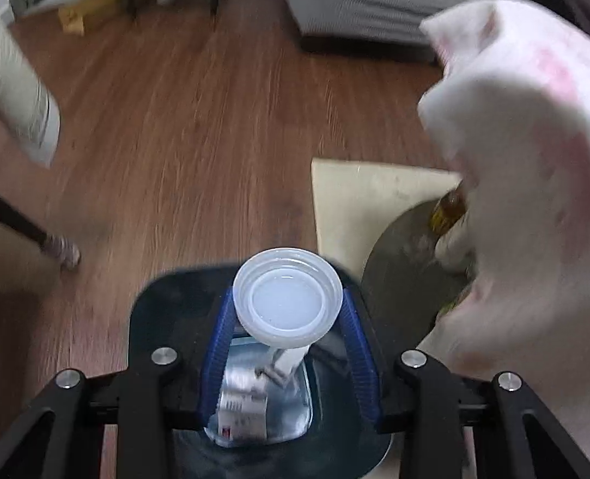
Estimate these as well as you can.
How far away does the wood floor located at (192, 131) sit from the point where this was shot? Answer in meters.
0.757 m.
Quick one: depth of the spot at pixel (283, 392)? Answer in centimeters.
50.7 cm.
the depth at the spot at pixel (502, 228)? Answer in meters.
0.175 m.
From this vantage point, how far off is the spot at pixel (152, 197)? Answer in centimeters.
65.7 cm.
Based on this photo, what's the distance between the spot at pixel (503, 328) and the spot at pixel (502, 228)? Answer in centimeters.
6.1 cm.
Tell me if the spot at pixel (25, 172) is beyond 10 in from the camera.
Yes.
